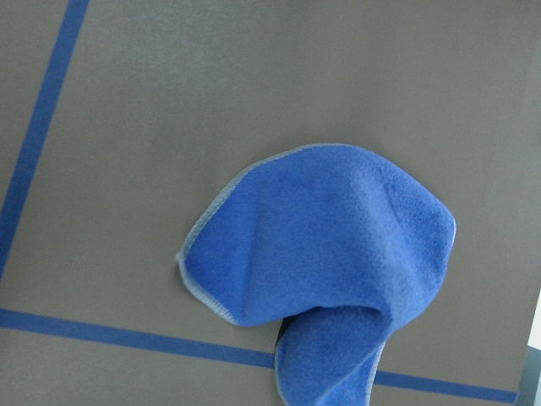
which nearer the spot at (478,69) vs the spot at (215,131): The spot at (215,131)
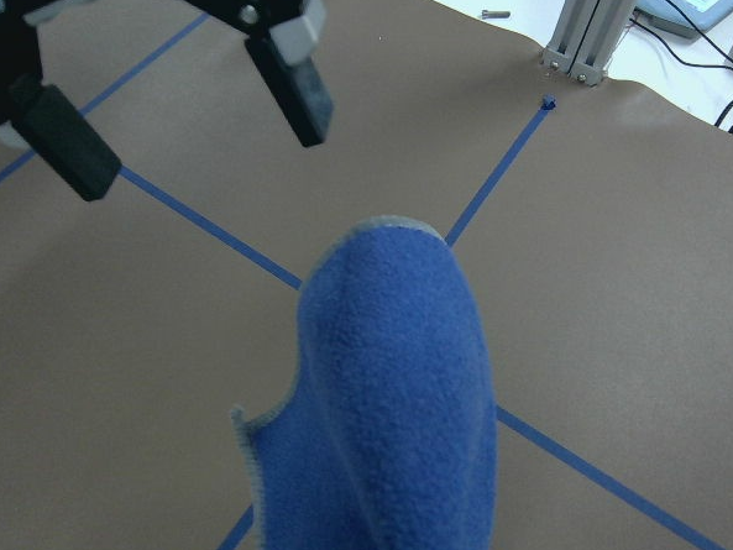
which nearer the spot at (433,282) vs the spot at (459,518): The spot at (459,518)
